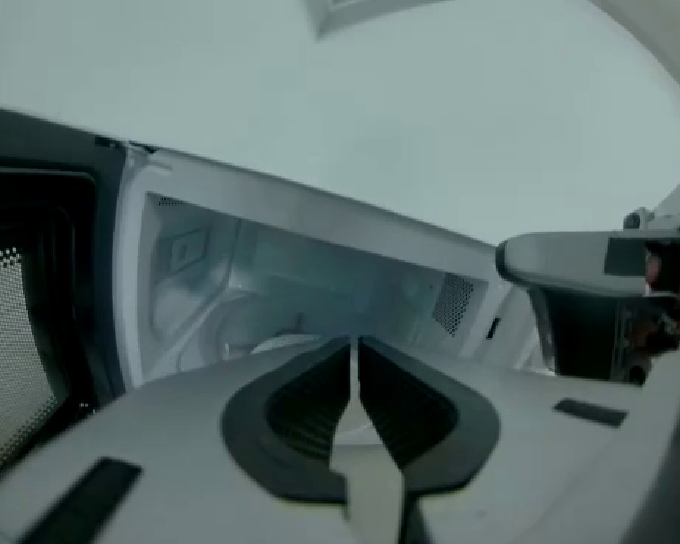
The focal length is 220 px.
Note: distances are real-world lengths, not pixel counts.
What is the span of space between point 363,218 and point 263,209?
66 millimetres

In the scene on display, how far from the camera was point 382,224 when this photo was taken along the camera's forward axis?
14.5cm

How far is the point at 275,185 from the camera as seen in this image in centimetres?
13.0

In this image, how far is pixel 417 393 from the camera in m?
0.074

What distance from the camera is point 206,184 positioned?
12.7cm

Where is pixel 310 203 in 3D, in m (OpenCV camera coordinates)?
(-0.019, -0.043, 0.136)

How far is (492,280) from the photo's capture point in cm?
17.2

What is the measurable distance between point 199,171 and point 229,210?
0.034 metres

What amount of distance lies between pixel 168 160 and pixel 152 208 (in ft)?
0.124

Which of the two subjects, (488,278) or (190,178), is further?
(488,278)

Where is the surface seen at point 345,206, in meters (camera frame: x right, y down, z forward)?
(0.004, -0.042, 0.139)

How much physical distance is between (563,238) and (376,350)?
0.109 metres

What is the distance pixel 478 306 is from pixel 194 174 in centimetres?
24.9

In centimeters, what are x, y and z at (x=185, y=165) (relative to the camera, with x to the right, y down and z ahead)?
(-10.3, -6.5, 12.0)

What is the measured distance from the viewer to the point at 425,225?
14.9 centimetres

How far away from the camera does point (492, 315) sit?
18.8cm

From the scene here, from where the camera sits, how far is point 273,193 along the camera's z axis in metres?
0.132

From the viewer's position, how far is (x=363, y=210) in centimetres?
14.1

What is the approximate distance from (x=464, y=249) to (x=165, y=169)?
0.739 ft
